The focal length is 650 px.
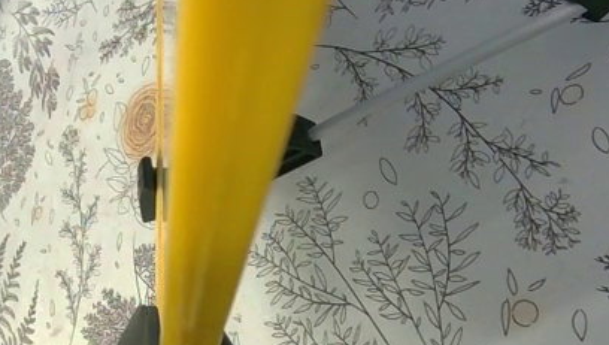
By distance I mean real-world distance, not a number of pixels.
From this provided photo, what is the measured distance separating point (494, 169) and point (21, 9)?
0.332 metres

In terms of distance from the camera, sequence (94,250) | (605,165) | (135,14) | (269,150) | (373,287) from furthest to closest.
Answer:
(135,14), (94,250), (373,287), (605,165), (269,150)

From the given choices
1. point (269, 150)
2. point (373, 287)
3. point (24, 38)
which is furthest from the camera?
point (24, 38)

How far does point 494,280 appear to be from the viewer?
202 millimetres

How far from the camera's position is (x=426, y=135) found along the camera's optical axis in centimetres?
22.6

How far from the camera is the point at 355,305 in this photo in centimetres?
22.4

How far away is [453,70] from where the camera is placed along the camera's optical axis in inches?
8.89

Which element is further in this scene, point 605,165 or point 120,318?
point 120,318

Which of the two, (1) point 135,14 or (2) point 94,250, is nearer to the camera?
(2) point 94,250

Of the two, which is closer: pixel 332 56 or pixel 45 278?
pixel 332 56

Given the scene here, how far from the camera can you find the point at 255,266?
0.825 feet

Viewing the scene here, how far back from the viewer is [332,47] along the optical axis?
0.846ft

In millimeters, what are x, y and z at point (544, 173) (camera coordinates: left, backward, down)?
(-67, -203, 1)

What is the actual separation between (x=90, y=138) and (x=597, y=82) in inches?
9.18

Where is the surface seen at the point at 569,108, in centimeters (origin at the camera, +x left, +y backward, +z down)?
(-7.4, -20.4, -1.8)

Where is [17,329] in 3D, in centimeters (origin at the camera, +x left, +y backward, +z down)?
(15.8, -32.9, 8.6)

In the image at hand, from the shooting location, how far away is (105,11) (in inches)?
13.86

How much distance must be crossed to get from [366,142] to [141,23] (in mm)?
154

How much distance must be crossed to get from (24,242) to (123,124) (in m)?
0.096

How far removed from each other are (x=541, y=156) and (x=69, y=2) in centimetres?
28.7

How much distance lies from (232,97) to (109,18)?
32.1cm

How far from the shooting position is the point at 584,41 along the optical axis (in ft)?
0.680

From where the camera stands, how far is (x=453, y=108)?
0.224 meters
